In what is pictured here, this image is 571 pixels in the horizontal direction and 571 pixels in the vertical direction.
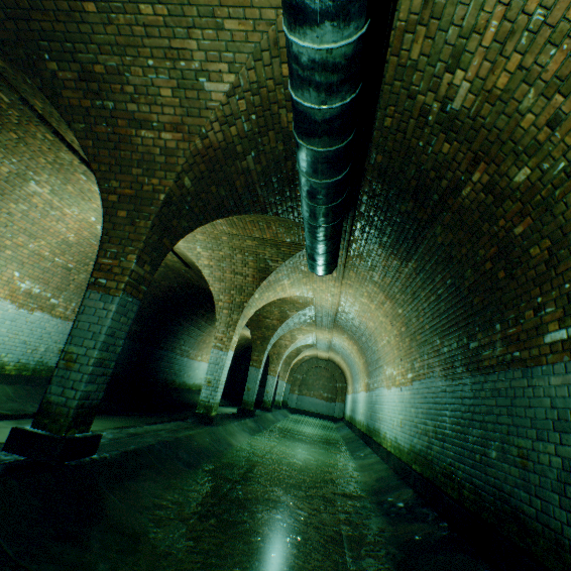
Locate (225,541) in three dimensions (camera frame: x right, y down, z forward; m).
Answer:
(-0.64, 2.74, 3.58)

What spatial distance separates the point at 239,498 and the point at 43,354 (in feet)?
24.2

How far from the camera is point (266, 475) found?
21.6ft

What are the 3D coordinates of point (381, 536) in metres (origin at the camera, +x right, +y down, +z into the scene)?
(1.21, 3.14, 4.13)

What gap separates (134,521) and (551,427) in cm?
393

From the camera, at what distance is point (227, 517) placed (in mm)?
4213

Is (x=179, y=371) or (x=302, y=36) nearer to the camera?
(x=302, y=36)

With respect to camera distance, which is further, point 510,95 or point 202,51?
point 202,51

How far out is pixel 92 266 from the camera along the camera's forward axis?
31.7ft

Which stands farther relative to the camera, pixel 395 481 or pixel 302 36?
pixel 395 481

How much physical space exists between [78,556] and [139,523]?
79 centimetres

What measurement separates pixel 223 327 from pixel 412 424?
5.13m

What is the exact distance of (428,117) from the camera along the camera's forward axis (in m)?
3.43

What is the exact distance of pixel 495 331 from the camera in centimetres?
381

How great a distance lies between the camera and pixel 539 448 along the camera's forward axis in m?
2.87

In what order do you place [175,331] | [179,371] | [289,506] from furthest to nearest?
[179,371] > [175,331] > [289,506]

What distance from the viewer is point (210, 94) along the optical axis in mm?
3581

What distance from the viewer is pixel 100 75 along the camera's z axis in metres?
3.72

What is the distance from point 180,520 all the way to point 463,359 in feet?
13.5

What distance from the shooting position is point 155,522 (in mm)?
3368

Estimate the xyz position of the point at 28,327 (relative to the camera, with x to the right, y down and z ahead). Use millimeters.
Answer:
(-6579, 1056, 8492)

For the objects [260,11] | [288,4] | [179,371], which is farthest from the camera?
[179,371]

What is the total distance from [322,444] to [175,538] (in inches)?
422
